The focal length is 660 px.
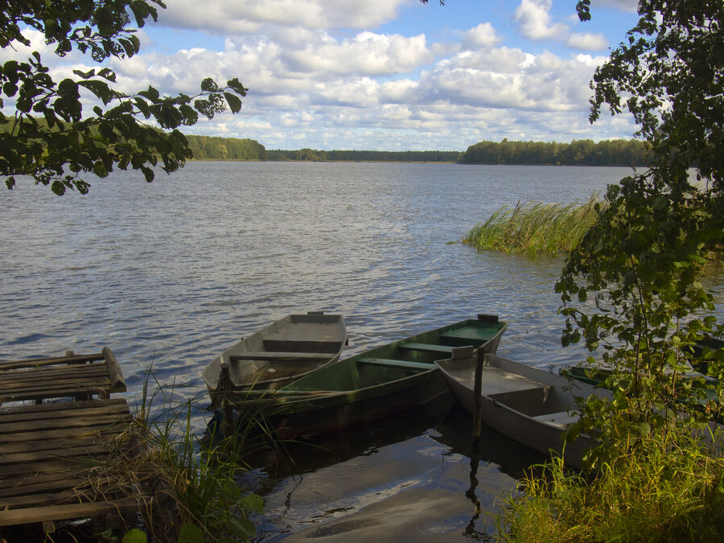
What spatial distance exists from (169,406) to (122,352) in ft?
13.7

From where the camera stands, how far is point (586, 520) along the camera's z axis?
5636mm

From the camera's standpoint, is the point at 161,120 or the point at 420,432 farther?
the point at 420,432

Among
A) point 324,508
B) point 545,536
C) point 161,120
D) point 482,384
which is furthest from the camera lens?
point 482,384

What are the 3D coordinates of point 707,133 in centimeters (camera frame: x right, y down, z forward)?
(301, -120, 558)

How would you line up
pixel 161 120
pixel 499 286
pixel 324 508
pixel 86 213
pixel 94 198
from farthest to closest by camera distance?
pixel 94 198, pixel 86 213, pixel 499 286, pixel 324 508, pixel 161 120

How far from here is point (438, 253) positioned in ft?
97.9

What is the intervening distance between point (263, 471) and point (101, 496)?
335 centimetres

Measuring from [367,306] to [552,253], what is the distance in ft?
35.8

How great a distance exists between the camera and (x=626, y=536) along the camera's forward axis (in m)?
5.00

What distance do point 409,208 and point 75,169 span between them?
53699mm

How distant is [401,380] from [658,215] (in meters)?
6.45

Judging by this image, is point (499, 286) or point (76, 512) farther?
point (499, 286)

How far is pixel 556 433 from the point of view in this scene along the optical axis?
29.7ft

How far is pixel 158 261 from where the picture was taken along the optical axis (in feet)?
90.0

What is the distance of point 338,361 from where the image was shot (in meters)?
11.7

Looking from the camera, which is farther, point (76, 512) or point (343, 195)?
point (343, 195)

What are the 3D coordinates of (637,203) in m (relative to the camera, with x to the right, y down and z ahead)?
(2.25, -0.55, 5.28)

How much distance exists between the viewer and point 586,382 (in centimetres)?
1053

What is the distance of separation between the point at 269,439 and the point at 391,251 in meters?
21.5

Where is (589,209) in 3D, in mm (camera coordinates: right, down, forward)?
(9198, -2507, 26269)

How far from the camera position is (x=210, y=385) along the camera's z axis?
33.1ft

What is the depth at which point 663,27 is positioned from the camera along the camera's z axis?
6.44m
